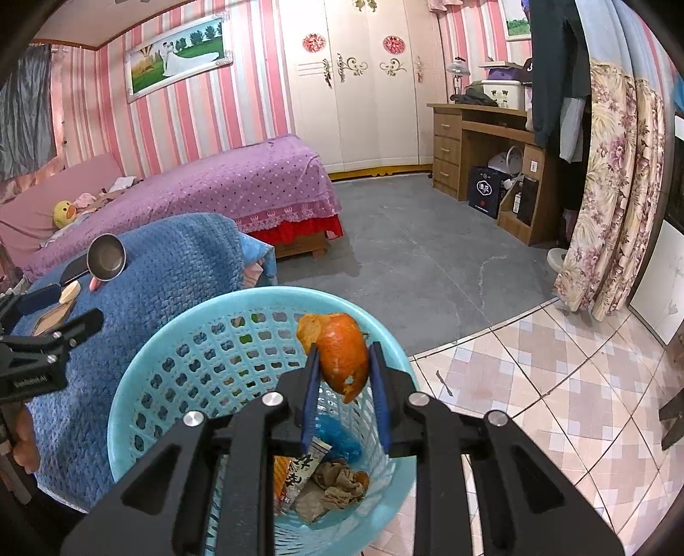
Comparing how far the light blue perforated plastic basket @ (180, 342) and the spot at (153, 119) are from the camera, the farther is the spot at (153, 119).
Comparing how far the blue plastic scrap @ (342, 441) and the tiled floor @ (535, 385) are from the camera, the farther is the tiled floor.
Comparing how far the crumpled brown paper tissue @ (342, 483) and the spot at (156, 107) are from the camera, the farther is the spot at (156, 107).
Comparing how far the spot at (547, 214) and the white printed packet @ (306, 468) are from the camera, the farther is the spot at (547, 214).
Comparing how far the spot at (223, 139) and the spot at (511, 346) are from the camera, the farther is the spot at (223, 139).
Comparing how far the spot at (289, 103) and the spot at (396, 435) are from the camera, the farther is the spot at (289, 103).
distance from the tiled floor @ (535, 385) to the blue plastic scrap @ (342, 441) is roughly 65cm
